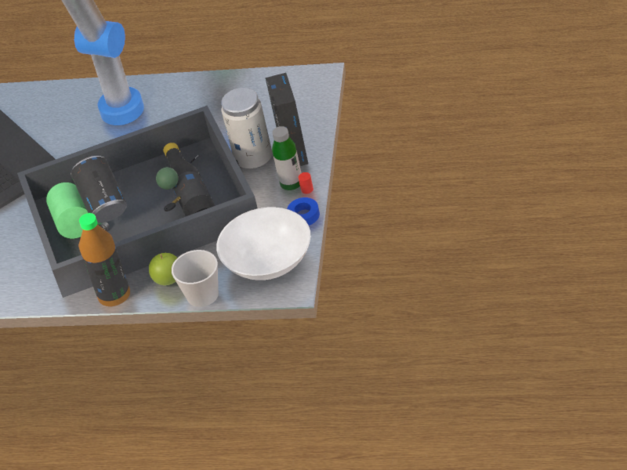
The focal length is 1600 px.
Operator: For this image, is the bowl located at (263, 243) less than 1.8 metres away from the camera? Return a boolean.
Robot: false
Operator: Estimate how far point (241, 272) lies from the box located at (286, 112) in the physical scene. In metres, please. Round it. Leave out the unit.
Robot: 0.4
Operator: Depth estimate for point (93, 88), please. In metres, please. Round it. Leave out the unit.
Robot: 3.4
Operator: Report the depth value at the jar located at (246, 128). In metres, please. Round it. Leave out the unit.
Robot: 3.1
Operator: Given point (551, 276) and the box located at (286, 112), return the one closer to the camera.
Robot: box located at (286, 112)
